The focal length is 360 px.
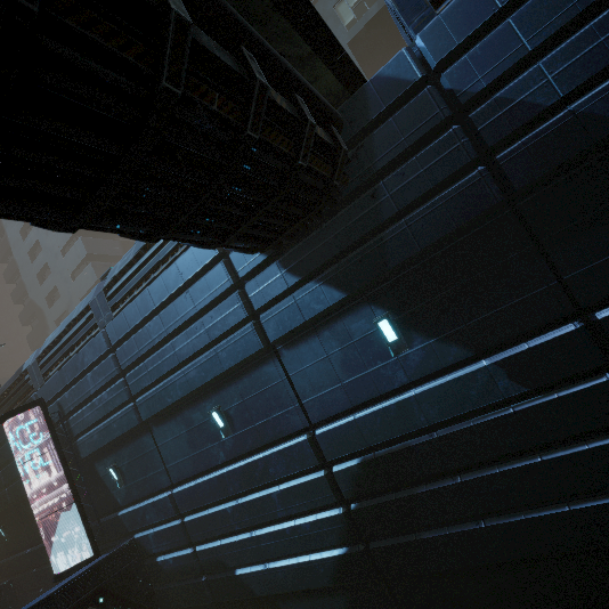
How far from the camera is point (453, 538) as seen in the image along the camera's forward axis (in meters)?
7.13

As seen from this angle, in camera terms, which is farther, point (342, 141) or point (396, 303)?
point (396, 303)

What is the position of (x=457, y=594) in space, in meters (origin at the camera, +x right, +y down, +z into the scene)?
(3.24, 6.15, 7.32)

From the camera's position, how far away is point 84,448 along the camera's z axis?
1368cm

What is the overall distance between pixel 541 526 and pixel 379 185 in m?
7.13

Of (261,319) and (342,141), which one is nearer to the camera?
(342,141)

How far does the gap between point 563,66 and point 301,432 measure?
29.1 feet

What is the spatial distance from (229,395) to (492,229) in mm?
7608

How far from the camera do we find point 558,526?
6252 millimetres

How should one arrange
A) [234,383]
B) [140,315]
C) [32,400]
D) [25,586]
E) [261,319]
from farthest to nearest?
1. [25,586]
2. [32,400]
3. [140,315]
4. [234,383]
5. [261,319]

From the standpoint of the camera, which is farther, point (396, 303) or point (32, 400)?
point (32, 400)

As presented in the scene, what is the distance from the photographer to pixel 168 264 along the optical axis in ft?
37.1

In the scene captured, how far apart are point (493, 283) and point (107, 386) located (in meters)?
12.6

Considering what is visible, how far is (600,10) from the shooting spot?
19.8 feet

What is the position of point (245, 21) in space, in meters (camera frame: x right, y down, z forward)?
(-0.79, -3.81, 5.21)

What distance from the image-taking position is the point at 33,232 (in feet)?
138

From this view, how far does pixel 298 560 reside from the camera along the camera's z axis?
9.07m

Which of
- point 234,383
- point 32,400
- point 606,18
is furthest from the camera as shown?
point 32,400

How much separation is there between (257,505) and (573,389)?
7.93 m

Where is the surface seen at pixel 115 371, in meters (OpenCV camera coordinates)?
(-6.50, 2.33, 12.41)

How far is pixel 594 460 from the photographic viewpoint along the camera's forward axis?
599cm

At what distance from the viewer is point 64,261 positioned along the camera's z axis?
39191mm

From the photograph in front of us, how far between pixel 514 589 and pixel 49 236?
158ft
